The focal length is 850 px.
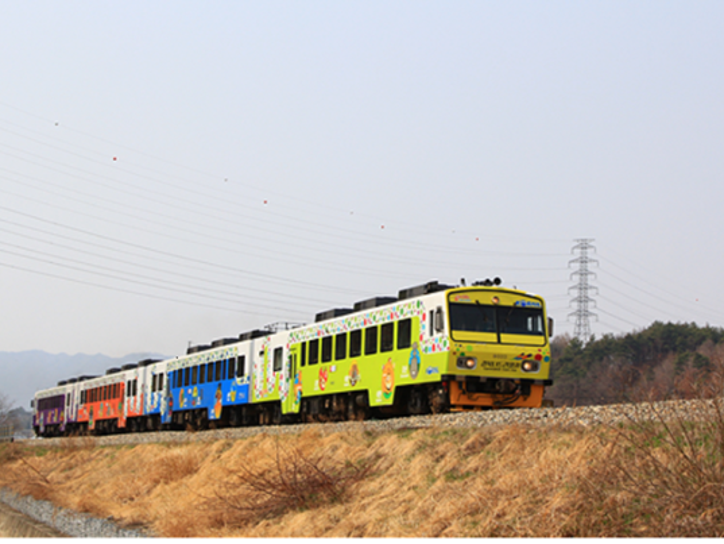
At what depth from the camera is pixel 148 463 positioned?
21.6 meters

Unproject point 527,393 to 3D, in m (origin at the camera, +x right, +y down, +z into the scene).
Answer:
(3.60, 2.64, 18.37)

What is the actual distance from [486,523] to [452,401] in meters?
8.86

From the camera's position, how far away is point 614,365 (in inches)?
2405

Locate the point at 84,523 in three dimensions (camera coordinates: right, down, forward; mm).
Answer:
(-5450, 4926, 16758)

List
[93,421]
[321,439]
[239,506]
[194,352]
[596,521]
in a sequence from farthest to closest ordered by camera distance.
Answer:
1. [93,421]
2. [194,352]
3. [321,439]
4. [239,506]
5. [596,521]

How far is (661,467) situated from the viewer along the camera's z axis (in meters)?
7.39

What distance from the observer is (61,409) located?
52.6m

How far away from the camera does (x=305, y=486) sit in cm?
1216

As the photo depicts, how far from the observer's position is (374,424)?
1647 cm

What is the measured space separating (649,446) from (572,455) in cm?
165

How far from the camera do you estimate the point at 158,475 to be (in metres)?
19.1

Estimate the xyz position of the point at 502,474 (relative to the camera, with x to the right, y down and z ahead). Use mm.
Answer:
(1651, 2381, 9955)

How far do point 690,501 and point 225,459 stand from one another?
12.3 metres

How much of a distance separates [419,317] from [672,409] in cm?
1019

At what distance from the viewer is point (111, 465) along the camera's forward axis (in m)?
26.5

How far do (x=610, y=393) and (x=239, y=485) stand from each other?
23.3 feet

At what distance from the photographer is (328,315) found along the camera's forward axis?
931 inches

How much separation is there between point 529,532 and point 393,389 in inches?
443

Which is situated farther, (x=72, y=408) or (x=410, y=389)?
(x=72, y=408)

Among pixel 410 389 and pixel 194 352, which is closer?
pixel 410 389

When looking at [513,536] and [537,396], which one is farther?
[537,396]

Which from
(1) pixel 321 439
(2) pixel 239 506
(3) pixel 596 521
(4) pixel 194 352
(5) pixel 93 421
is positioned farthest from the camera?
(5) pixel 93 421
